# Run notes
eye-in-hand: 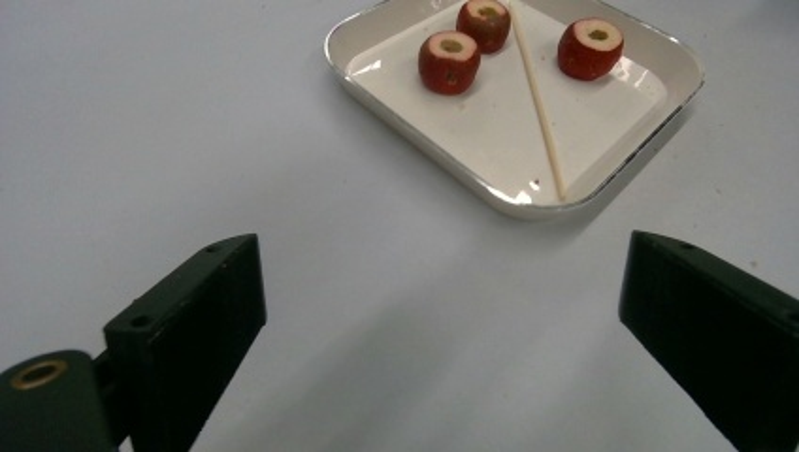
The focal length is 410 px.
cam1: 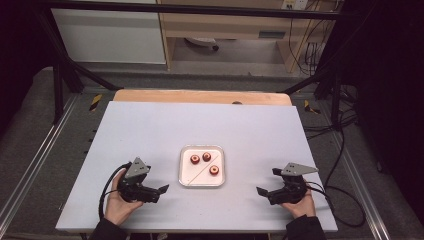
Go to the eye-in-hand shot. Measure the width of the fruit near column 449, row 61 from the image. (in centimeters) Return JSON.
{"result_cm": 2.9}
